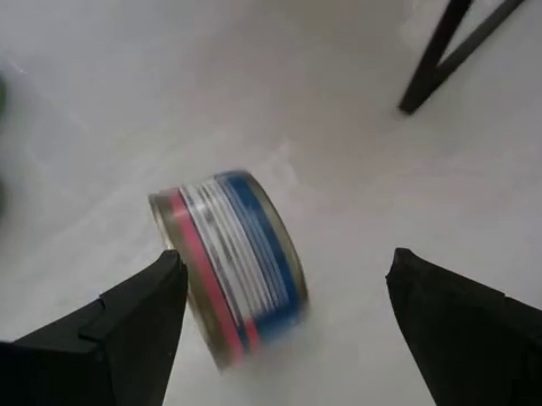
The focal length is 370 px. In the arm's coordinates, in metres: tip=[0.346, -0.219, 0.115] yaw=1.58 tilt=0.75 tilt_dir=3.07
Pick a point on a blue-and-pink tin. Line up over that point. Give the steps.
Blue-and-pink tin: pixel (233, 265)
Spot straight below the gripper: (276, 287)
Error right in the image ≈ -0.016 m
Error up in the image ≈ 0.007 m
Image right, in the arm's axes = (cos(yaw), sin(yaw)) = (cos(1.58), sin(1.58)) = (-0.009, 1.000)
Image up, in the arm's axes = (-sin(yaw), cos(yaw)) = (-1.000, -0.009)
Move = error right * image right + error up * image up = -0.016 * (-0.009, 1.000) + 0.007 * (-1.000, -0.009) = (-0.007, -0.016) m
Target = tip + move = (0.346, -0.219) + (-0.007, -0.016) = (0.339, -0.235) m
Distance to move = sqrt((-0.007)^2 + (-0.016)^2) = 0.017 m
Already lined up (within 0.02 m)? 0.017 < 0.02, so yes
